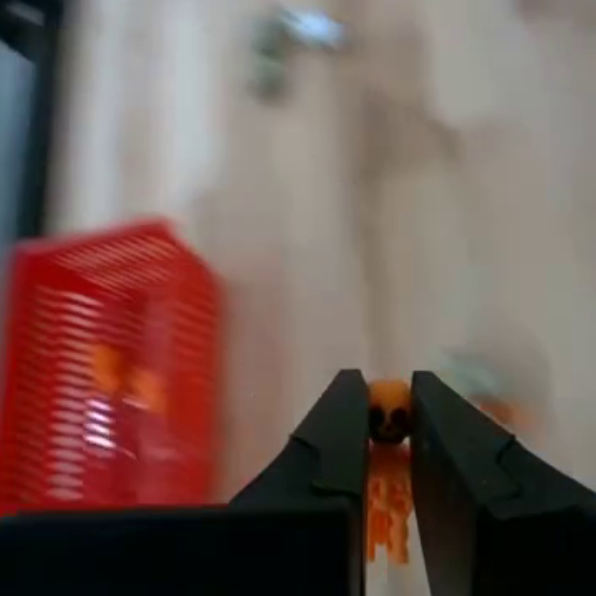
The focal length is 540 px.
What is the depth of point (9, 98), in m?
1.88
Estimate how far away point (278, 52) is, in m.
0.31
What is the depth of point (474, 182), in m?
0.26
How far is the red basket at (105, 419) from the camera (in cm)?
28.8
